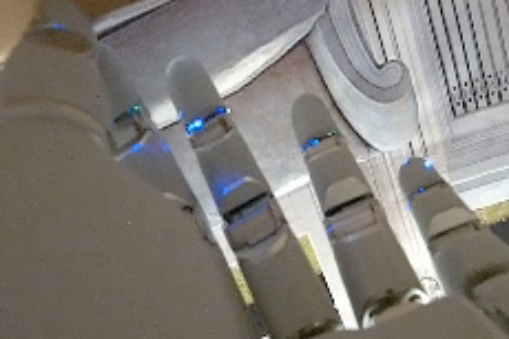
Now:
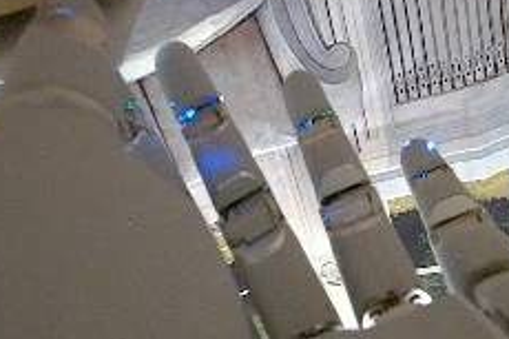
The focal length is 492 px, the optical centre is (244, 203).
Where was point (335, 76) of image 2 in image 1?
[388, 94]
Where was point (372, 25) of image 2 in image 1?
[424, 40]
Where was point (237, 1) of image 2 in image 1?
[287, 28]
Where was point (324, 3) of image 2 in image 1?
[373, 23]
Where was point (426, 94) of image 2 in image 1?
[484, 105]
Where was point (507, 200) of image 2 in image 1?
out of view
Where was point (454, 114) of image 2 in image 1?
out of view
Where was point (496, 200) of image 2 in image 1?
out of view
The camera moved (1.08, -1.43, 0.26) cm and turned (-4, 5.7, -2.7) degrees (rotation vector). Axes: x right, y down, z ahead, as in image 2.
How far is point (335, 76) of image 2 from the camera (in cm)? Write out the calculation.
In image 1: (388, 94)
Lens distortion: small, but non-square pixels can throw off triangulation
Depth by eye ~ 60.8 cm
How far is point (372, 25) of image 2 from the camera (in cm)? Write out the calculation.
In image 1: (424, 40)
Lens distortion: small, but non-square pixels can throw off triangulation
Depth by eye ~ 57.9 cm
